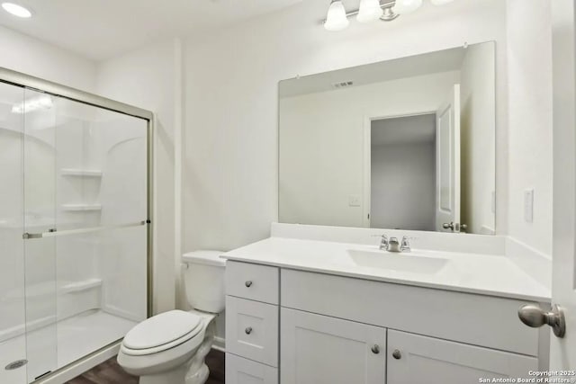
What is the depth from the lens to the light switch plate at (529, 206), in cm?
99.1
